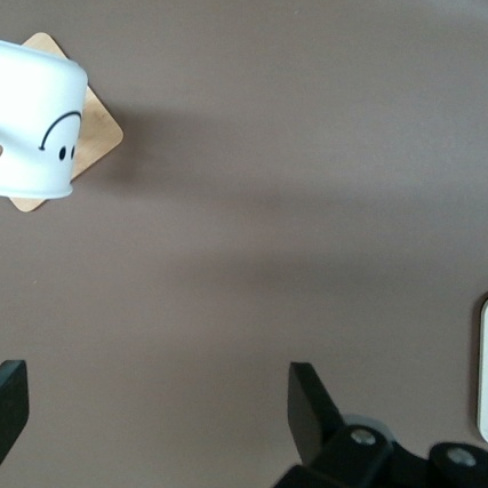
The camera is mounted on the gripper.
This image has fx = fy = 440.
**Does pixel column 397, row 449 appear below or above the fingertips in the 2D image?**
In the 2D image, pixel column 397, row 449 is below the fingertips.

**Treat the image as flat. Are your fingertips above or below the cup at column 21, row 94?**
The fingertips appear below the cup at column 21, row 94 in the image.

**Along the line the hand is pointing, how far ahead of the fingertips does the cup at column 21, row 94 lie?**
Something like 9.9 centimeters.

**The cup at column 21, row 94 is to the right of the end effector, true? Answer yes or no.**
no

